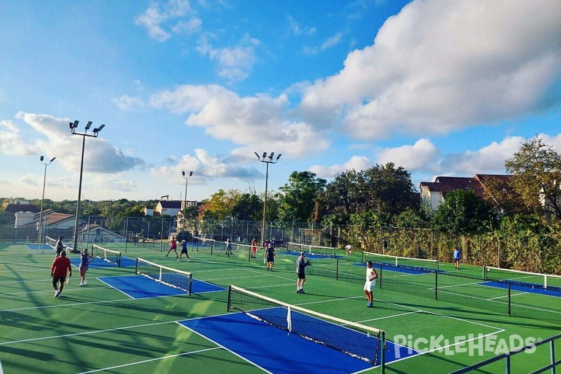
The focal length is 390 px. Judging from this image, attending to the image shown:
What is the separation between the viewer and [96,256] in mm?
29219

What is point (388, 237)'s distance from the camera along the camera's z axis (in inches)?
1610

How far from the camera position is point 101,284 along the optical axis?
17.9 metres

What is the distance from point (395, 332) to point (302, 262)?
19.4 feet

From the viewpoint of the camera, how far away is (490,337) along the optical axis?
11414 mm

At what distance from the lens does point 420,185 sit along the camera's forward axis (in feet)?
224

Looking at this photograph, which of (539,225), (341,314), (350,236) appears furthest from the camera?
(350,236)

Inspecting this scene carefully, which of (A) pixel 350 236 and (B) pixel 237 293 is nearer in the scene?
(B) pixel 237 293

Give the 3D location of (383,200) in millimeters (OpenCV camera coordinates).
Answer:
(14325, 1916, 53719)

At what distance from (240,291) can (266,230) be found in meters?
34.9

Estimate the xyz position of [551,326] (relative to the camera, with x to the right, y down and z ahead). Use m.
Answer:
(9.06, 4.65, 12.93)

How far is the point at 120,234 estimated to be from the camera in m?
42.2

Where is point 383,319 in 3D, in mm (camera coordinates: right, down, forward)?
(3498, 4481, 13117)

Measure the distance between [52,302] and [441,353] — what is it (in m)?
13.1

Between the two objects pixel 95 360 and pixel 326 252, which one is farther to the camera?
pixel 326 252

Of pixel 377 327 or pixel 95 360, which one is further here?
pixel 377 327

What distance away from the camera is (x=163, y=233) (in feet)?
140

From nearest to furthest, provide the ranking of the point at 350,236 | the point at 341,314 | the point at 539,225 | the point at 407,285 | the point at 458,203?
the point at 341,314 < the point at 407,285 < the point at 539,225 < the point at 458,203 < the point at 350,236

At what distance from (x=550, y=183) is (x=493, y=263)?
382 inches

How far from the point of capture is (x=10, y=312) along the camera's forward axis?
12.6 m

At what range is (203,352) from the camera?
371 inches

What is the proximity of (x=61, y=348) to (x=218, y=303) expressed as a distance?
5.96 meters

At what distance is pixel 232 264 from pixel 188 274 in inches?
437
